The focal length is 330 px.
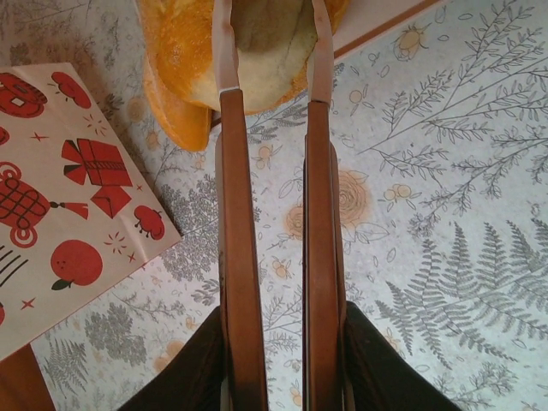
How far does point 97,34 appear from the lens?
36.6 centimetres

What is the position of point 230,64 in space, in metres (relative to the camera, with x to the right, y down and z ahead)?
(-0.014, -0.046, 0.106)

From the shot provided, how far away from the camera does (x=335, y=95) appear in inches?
9.91

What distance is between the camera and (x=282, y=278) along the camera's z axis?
304 mm

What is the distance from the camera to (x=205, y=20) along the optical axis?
0.16m

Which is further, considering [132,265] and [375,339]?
[132,265]

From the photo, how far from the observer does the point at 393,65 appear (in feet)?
0.75

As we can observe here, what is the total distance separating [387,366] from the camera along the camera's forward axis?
0.06 meters

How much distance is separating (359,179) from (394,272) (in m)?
0.08

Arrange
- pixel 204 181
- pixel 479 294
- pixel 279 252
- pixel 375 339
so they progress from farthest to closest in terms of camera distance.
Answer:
pixel 204 181, pixel 279 252, pixel 479 294, pixel 375 339

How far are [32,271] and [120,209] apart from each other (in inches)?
3.58

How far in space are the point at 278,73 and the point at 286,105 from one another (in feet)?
0.39

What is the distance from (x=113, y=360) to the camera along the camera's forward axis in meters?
0.47

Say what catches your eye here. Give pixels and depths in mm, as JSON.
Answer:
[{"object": "pale tray", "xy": [381, 17], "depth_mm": 223}, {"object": "orange pastry", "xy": [175, 120], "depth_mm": 266}, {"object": "golden bread roll", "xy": [258, 51], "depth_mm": 144}]

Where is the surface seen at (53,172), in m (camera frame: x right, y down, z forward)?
(-0.194, -0.032, 0.289)

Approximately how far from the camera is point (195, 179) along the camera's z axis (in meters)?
0.33

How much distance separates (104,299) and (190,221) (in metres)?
0.21

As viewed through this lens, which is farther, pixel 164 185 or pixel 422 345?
pixel 164 185
